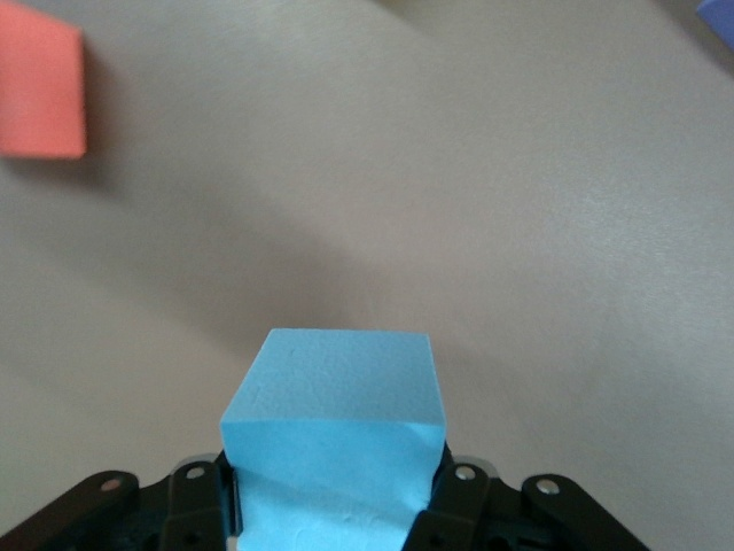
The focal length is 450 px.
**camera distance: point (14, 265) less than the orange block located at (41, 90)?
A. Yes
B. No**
B.

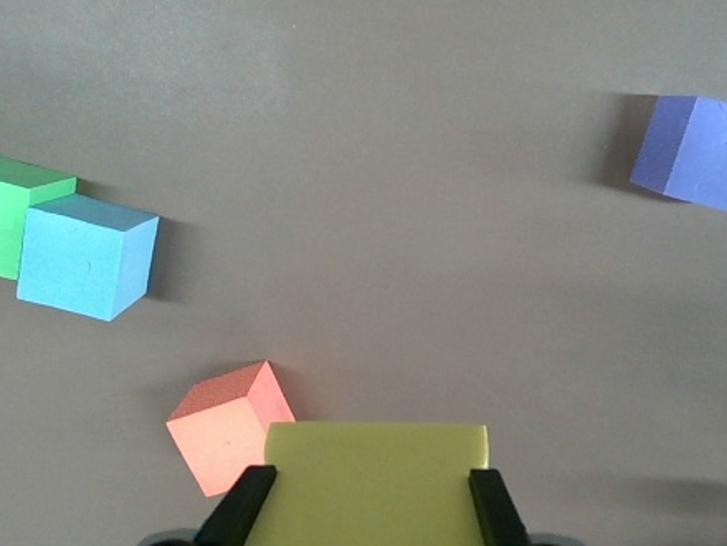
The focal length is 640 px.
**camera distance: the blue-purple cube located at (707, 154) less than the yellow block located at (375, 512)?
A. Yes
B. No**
B.

